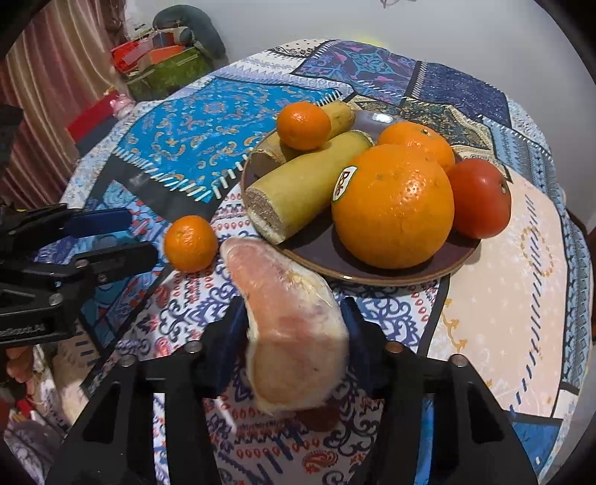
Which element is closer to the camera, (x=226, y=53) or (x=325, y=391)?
(x=325, y=391)

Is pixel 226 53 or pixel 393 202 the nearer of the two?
pixel 393 202

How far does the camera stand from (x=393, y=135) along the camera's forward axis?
13.6cm

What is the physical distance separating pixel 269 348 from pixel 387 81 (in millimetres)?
453

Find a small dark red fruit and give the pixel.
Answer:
(320, 417)

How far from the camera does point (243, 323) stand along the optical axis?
0.334 feet

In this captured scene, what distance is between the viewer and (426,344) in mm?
106

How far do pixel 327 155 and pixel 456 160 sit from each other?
0.411 feet

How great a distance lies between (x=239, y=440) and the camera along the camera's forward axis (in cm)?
8.7

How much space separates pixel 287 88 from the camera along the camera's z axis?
0.29 metres

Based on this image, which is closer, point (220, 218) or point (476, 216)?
point (476, 216)

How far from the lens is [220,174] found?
18.2cm

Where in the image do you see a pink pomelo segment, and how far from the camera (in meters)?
[291, 320], 0.101 meters

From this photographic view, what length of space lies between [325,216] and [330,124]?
6.0cm

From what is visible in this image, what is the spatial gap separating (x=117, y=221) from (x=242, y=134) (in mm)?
142

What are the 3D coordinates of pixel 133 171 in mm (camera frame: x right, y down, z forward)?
(-181, -87, 209)

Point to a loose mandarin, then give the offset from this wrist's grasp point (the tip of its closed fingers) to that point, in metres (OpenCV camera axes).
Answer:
(191, 243), offset (-0.061, -0.039, 0.000)

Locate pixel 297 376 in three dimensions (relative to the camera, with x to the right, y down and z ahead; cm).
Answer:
(0.3, 5.4, 8.7)

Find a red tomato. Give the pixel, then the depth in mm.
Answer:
(480, 197), 92 mm

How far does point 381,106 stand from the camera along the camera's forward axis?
0.28m

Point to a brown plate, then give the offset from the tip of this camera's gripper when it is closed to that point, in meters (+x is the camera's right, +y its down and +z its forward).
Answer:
(405, 276), offset (0.059, -0.022, -0.020)

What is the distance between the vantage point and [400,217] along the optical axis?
90 millimetres
